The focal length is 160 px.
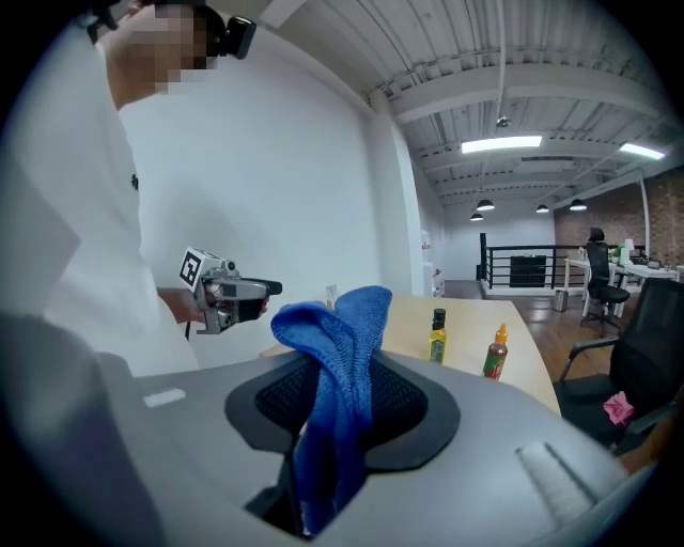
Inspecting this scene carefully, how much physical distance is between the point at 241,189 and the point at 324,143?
711 mm

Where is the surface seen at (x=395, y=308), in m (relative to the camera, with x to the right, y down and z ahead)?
(0.325, 0.243, 0.985)

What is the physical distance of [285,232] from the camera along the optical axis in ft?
2.513

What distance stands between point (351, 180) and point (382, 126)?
86.7 cm

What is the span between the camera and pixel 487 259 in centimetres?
328.0

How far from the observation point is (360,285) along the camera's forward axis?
124.1 centimetres

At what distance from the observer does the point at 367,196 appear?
1329mm

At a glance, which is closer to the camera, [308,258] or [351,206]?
[308,258]

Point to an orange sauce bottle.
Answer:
(494,355)

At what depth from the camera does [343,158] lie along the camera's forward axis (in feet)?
3.604

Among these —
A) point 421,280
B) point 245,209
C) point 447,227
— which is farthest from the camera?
point 447,227

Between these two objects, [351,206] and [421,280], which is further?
[421,280]

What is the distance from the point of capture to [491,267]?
2.608m

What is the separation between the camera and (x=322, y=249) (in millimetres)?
948

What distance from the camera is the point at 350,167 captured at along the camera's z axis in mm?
1158

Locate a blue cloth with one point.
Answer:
(338, 332)

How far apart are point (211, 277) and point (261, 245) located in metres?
0.478

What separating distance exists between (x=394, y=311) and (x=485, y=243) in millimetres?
4145

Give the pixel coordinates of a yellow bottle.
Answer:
(437, 337)

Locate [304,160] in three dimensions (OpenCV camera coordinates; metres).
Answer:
(-0.242, -0.649, 0.834)
